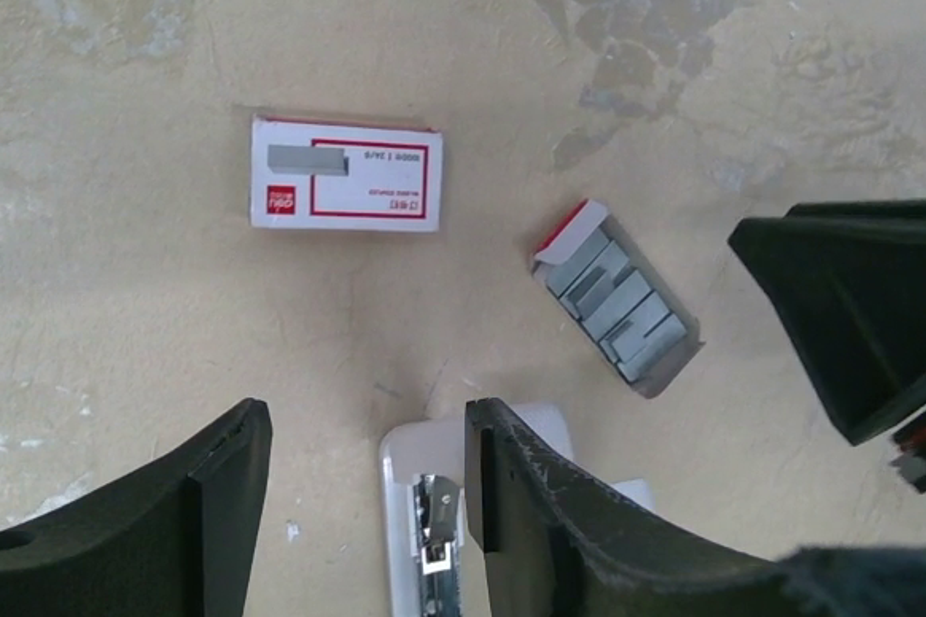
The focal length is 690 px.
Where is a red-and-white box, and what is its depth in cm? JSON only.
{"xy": [342, 177], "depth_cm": 24.2}
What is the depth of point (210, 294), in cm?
25.0
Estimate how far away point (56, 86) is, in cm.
22.7
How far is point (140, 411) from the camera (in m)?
0.248
